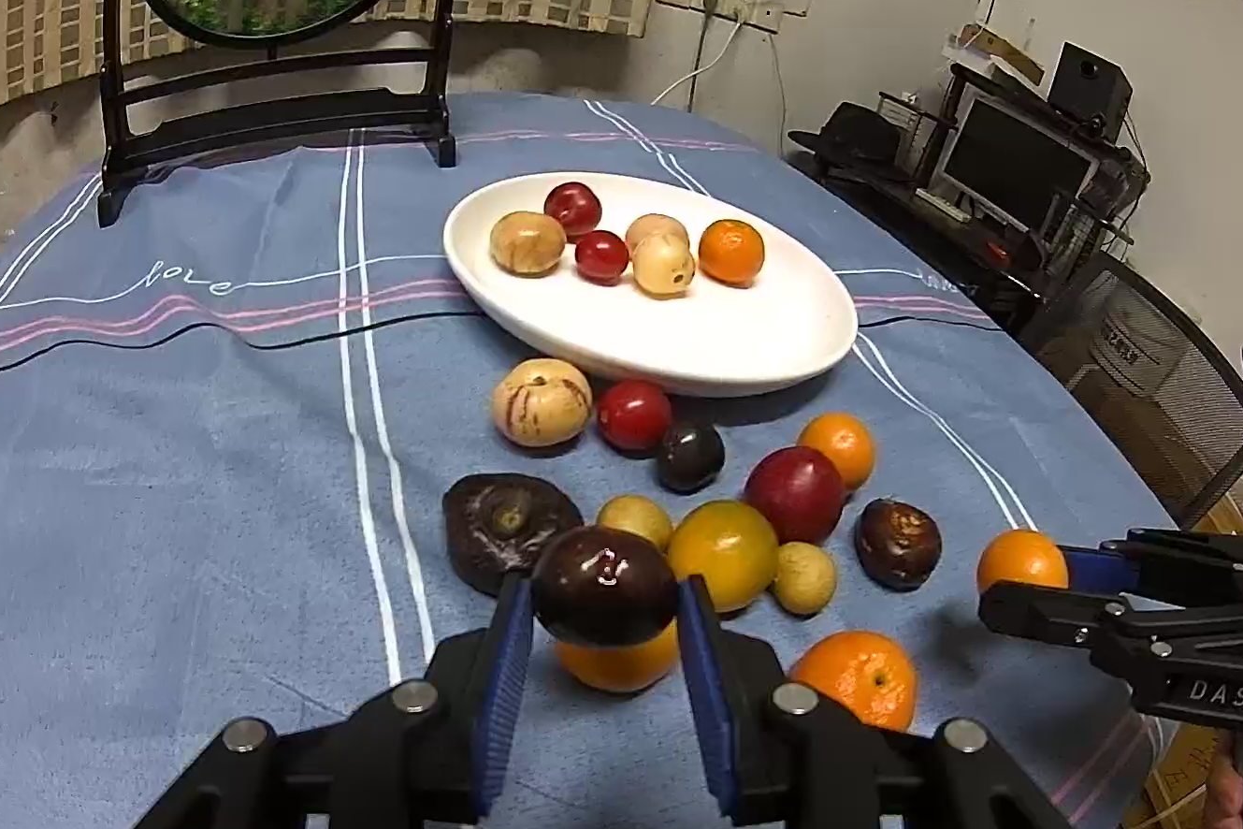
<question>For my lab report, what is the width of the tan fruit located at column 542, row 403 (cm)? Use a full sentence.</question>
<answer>From the image, the width of the tan fruit located at column 542, row 403 is estimated at 4.1 cm.</answer>
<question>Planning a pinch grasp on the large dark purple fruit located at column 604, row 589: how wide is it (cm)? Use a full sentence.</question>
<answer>Side to side, the width of the large dark purple fruit located at column 604, row 589 is about 3.0 cm.</answer>
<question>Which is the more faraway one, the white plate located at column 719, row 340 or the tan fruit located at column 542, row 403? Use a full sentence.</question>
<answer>For the white plate located at column 719, row 340 versus the tan fruit located at column 542, row 403, the deeper object is the white plate.</answer>
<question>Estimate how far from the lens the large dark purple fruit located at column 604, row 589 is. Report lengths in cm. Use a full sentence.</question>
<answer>The large dark purple fruit located at column 604, row 589 is at a depth of 10.9 cm.</answer>
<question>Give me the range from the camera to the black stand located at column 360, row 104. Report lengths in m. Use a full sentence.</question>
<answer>Along the camera's viewing axis, the black stand located at column 360, row 104 is 0.463 m out.</answer>
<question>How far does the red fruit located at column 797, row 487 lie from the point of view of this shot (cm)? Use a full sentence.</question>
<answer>Measured from the camera, the red fruit located at column 797, row 487 is 20.7 cm away.</answer>
